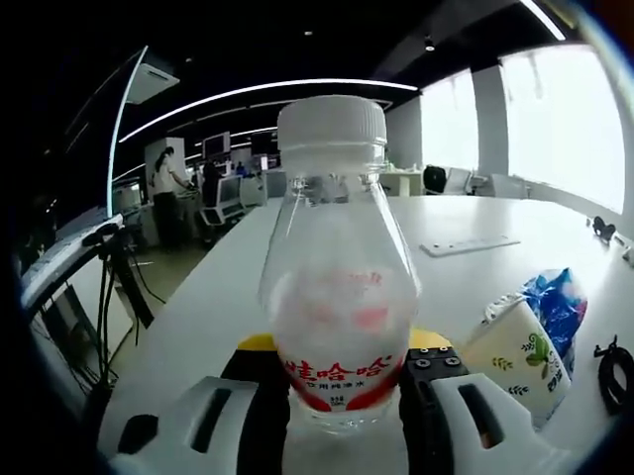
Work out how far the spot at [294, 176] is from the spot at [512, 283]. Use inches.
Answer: 13.6 inches.
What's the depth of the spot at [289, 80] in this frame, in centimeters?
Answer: 298.2 centimeters.
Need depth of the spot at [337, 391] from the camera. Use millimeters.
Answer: 66 millimeters.
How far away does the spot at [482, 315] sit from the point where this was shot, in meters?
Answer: 0.194 meters.
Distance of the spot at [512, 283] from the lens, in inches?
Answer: 9.3 inches.
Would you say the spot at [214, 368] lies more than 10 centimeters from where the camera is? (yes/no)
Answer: Yes.
